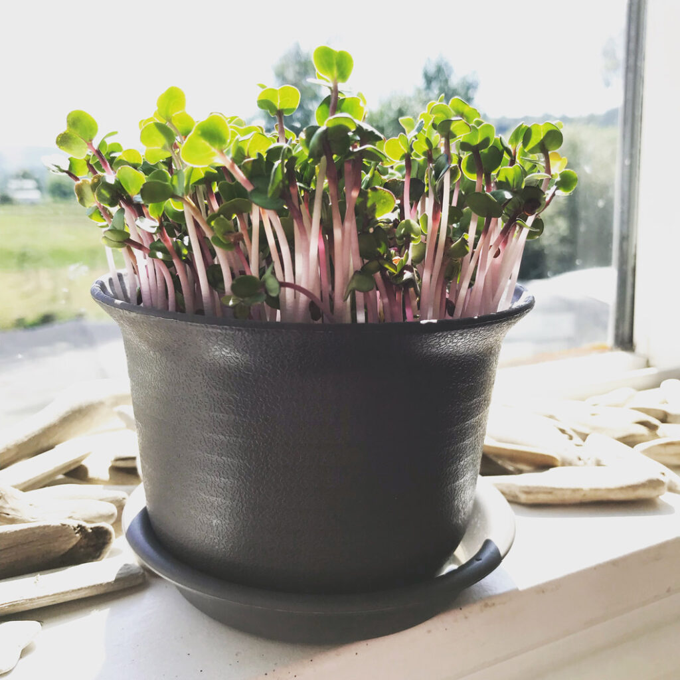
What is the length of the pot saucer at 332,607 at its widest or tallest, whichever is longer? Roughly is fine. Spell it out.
eleven centimetres

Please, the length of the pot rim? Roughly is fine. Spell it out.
twelve centimetres

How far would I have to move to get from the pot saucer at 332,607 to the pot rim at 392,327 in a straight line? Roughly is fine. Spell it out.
eight centimetres

